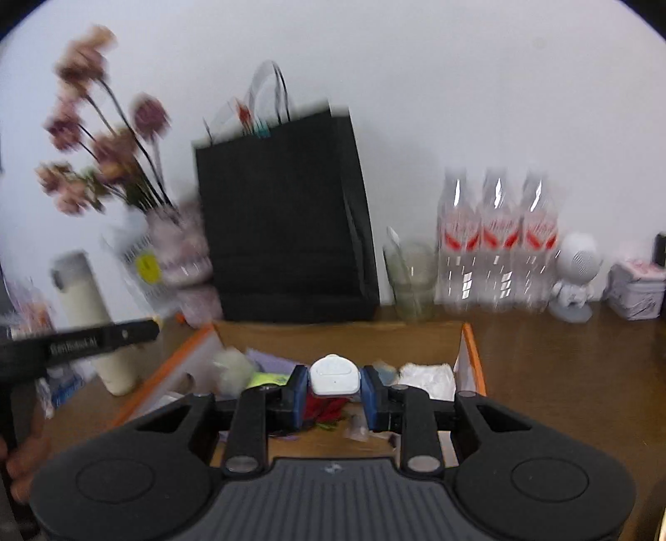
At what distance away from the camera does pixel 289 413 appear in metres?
0.089

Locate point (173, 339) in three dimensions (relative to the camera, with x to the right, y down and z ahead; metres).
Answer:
(-0.306, 0.074, 0.534)

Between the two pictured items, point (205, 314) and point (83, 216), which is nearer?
point (205, 314)

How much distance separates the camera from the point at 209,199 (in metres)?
0.441

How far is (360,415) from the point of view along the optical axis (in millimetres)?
303

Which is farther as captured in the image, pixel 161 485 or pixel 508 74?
pixel 508 74

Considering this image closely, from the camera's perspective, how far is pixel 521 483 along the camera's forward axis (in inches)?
1.74

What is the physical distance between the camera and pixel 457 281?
457 millimetres

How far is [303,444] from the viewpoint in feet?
0.937

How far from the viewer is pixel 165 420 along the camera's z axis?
7.4cm

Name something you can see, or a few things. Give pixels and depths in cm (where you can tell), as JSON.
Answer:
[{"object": "glass", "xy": [410, 283]}, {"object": "small white rounded case", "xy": [334, 375], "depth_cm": 14.1}, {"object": "small white figurine", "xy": [577, 275], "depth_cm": 35.9}, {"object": "white crumpled bag", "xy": [427, 377], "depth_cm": 30.5}, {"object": "pale ball", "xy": [233, 366], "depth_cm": 33.9}, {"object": "black paper bag", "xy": [283, 221], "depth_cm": 41.9}]

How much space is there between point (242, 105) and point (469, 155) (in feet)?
1.187

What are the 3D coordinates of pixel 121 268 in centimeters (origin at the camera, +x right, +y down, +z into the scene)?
(-49.4, -7.6, 59.7)

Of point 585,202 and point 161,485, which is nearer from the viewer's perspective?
point 161,485

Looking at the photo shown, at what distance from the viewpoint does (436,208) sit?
0.452 metres

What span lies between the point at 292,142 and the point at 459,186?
241mm

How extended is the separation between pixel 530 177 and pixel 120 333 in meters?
0.508

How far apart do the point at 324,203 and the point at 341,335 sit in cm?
16.9
